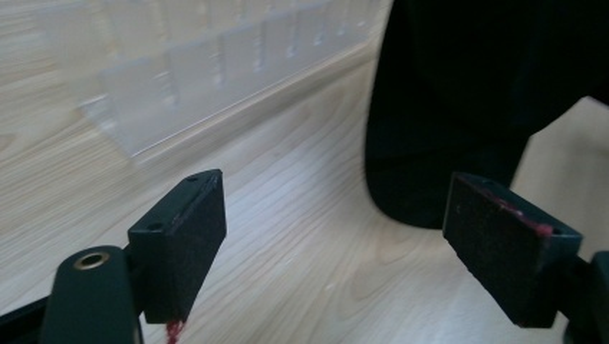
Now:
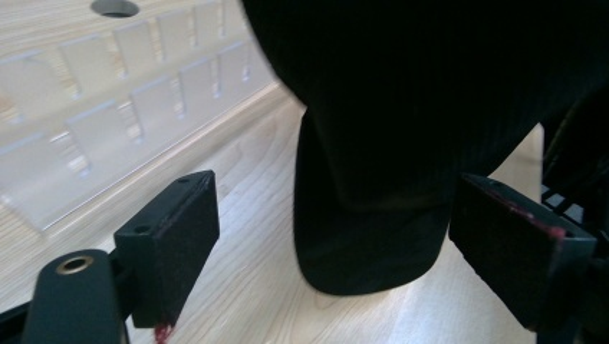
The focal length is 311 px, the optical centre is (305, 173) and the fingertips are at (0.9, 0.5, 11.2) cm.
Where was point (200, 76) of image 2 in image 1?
[280, 36]
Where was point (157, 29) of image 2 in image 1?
out of view
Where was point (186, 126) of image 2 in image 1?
[259, 83]
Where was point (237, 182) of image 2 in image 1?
[305, 138]
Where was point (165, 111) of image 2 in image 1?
[244, 65]
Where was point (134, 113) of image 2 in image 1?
[218, 64]
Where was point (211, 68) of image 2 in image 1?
[290, 30]
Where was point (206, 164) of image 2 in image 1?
[273, 120]
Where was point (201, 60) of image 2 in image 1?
[283, 21]
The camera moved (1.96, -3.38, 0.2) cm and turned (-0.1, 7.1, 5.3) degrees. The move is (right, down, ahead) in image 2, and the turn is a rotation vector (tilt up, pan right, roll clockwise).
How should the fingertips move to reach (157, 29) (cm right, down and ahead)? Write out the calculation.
Same point in image 1: out of view, so can't triangulate
Estimated depth ≈ 24.1 cm
Right of the camera ≈ -11.6 cm
Down from the camera ≈ -11.3 cm
From the fingertips = (right, down, depth) - fingertips = (-11.6, -11.3, 24.1) - (0.9, 0.5, 11.2) = (-12.5, -11.8, 12.9) cm
Between the fingers? no
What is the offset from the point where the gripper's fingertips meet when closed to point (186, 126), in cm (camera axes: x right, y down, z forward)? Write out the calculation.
Same point in image 1: (259, 83)
Lens distortion: small
With the camera's turn undone = (259, 83) rotated by (0.1, -7.1, -5.3) degrees = (210, 86)
Parallax in y = 86 - 126 = -40 px
Pixels from centre = 86 - 173 = -87 px
Depth = (focal length * move down - pixels from centre * move ahead) / parallax = (311 * (-3.38) - (-87) * 0.2) / (-40) = (-1051.18 - (-17.4)) / (-40) = -1033.78 / (-40) = 25.8 cm
Right of the camera = (x - centre x) * depth / focal length = (186 - 305) * 25.8 / 311 = -9.9 cm
Down from the camera = (y - centre y) * depth / focal length = (126 - 173) * 25.8 / 311 = -3.9 cm
From the fingertips = (right, down, depth) - fingertips = (-9.9, -3.9, 25.8) - (0.9, 0.5, 11.2) = (-10.8, -4.4, 14.6) cm
Between the fingers? no
